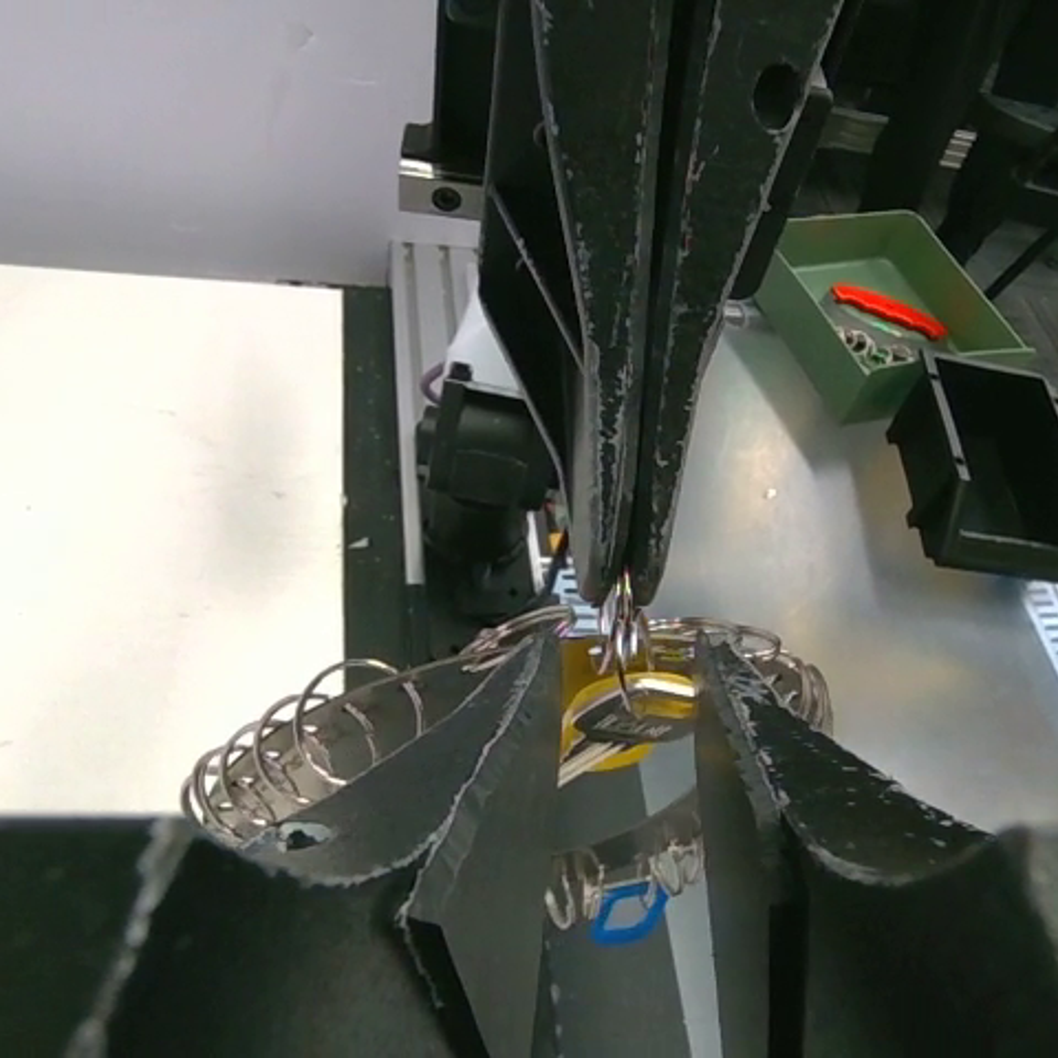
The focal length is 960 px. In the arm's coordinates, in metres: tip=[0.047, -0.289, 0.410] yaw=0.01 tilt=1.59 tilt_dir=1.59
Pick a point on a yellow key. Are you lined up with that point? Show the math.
Yellow key: at (596, 702)
Where the gripper would land, going straight down: (605, 716)
Offset right in the image ~ -0.001 m
Offset up in the image ~ 0.003 m
Image right, in the arm's axes = (cos(yaw), sin(yaw)) = (cos(0.01), sin(0.01)) = (1.000, 0.010)
Image up, in the arm's axes = (-sin(yaw), cos(yaw)) = (-0.010, 1.000)
Move = offset right * image right + offset up * image up = -0.001 * (1.000, 0.010) + 0.003 * (-0.010, 1.000) = (-0.001, 0.003) m
Target = tip + move = (0.047, -0.289) + (-0.001, 0.003) = (0.046, -0.286) m
Distance to move = sqrt((-0.001)**2 + 0.003**2) = 0.003 m
Lined up (within 0.02 m)? 0.003 < 0.02, so yes
